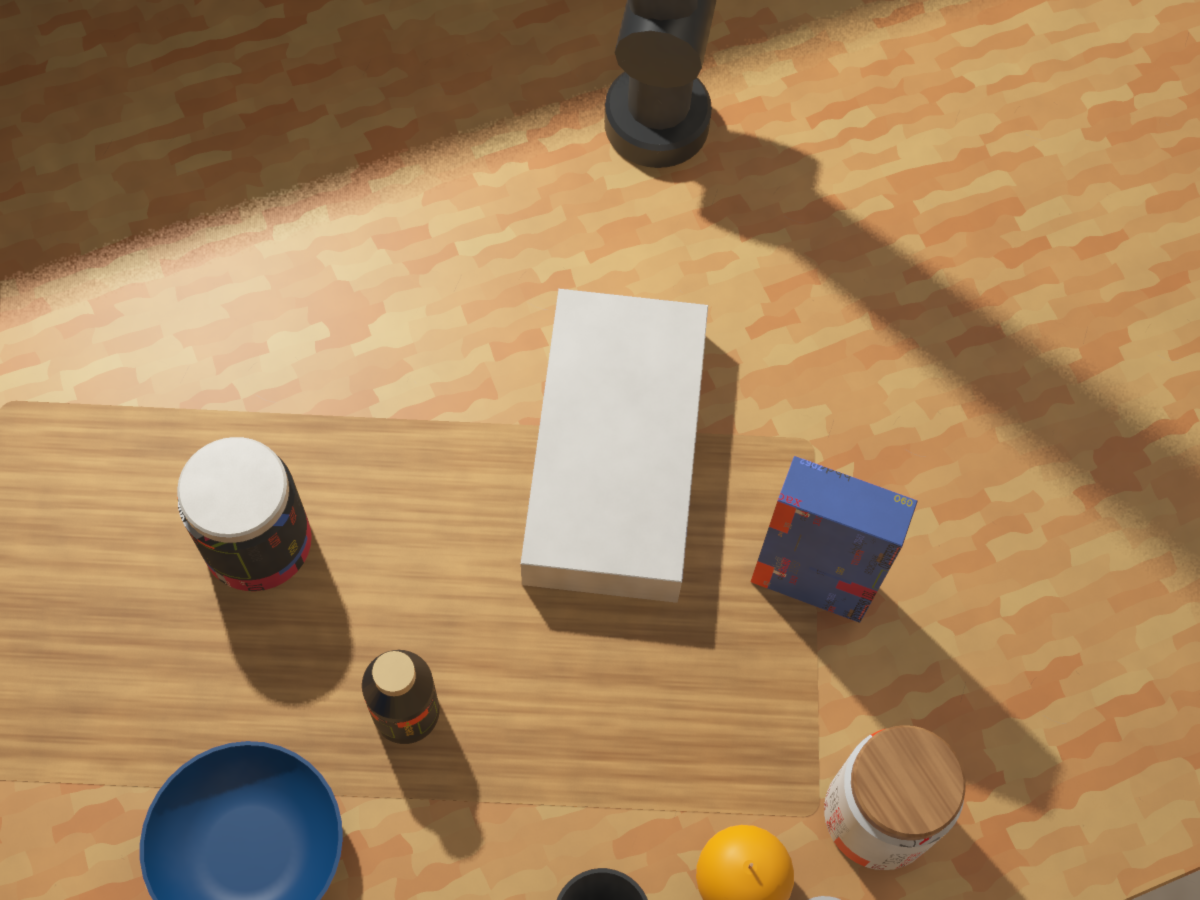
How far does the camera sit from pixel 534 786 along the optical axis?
126.6cm

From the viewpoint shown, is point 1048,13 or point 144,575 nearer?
point 144,575

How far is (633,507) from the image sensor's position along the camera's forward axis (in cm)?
130.7

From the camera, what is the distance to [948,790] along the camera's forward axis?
1153 mm

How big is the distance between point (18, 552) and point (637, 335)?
534 mm

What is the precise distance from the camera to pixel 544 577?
4.293 ft

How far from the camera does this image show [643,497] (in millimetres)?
1310

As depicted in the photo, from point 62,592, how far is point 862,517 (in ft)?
2.10

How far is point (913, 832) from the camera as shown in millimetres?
1141

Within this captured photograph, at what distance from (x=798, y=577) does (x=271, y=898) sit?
46.8cm

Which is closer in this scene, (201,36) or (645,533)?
(645,533)

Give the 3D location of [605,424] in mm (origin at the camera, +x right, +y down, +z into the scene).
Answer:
(4, -21, 1335)

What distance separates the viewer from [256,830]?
4.079 ft

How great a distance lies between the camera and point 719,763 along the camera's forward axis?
1.28 metres

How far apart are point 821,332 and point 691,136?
213 mm

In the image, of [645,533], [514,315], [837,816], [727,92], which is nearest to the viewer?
[837,816]

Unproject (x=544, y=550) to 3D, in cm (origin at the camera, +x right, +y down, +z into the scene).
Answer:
(-4.4, 7.9, 129.0)
